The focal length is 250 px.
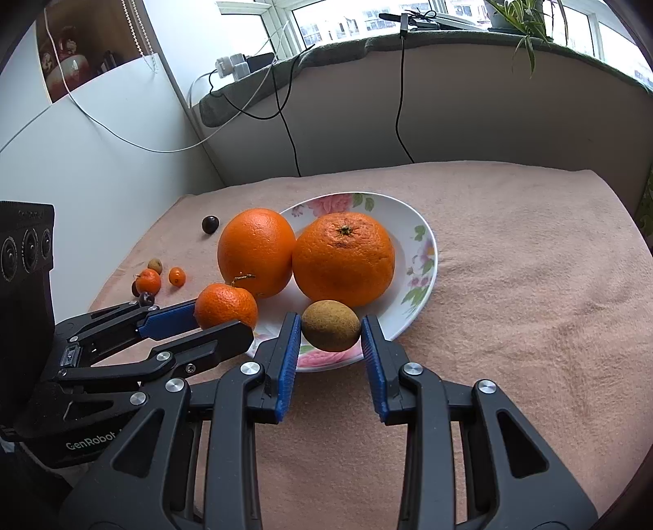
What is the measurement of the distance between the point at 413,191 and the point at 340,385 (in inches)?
8.73

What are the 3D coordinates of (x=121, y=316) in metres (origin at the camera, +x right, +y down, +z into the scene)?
(-0.132, 0.037, 0.117)

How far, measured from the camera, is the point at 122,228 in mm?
385

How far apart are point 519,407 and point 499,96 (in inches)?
17.60

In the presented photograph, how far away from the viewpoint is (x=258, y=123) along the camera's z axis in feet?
1.543

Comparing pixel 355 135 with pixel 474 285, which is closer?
pixel 474 285

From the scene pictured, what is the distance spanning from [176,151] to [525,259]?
2.223ft

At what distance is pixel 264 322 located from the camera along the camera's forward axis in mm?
188

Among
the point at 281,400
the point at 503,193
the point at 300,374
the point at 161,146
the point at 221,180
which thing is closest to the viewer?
the point at 281,400

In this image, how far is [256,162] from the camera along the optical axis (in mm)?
554

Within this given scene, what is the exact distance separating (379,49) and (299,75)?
154 millimetres

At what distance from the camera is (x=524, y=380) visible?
10.6 centimetres

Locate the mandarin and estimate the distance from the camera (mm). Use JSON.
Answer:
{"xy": [225, 306], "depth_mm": 127}

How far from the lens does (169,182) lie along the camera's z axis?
1.601 ft

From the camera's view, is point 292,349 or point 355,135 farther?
point 355,135

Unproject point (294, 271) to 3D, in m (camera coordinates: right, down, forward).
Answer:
(-0.024, 0.010, 0.175)

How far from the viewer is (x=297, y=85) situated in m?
0.388

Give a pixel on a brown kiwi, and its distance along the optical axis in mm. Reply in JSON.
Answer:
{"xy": [331, 324], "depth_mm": 115}

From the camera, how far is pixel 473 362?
129 mm
